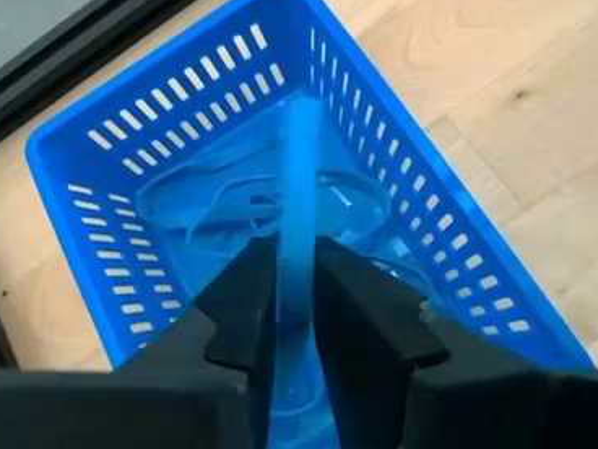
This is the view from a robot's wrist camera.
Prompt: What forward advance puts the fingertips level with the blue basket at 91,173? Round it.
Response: That'd be 0.10 metres.

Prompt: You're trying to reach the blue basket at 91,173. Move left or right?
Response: Pretty sure it's left.

